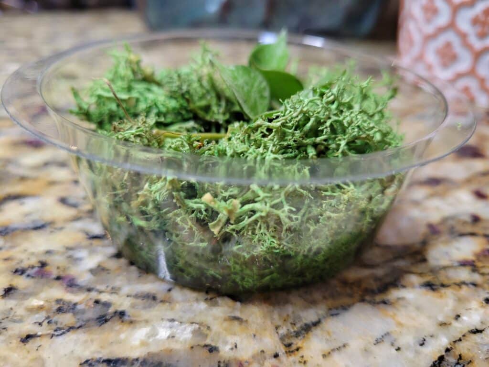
the green leaf at x=247, y=88 distance from lens (metres) = 0.158
the green leaf at x=247, y=88 → the plant stem at x=195, y=134 length (metres) = 0.018
